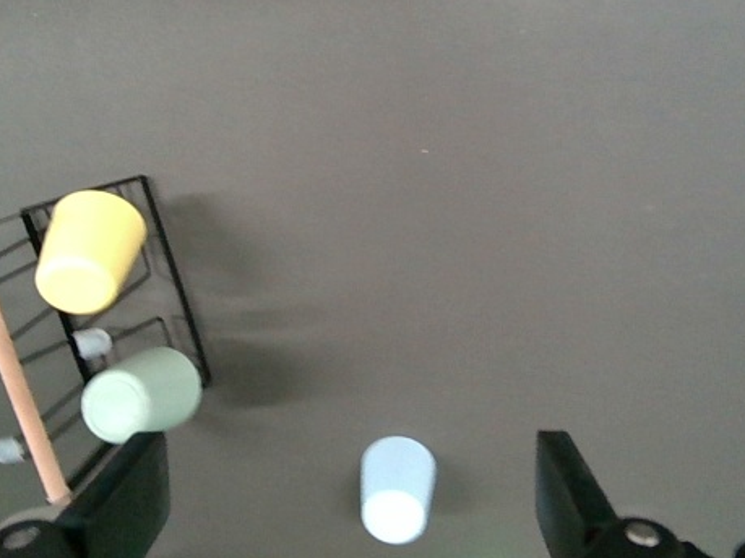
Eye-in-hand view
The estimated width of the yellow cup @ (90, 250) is 7.0 cm.
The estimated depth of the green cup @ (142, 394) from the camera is 49.9 cm.
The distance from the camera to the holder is 63.6 cm.
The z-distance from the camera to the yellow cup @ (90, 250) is 48.1 cm.
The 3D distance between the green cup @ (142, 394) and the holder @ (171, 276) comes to 16.3 cm.
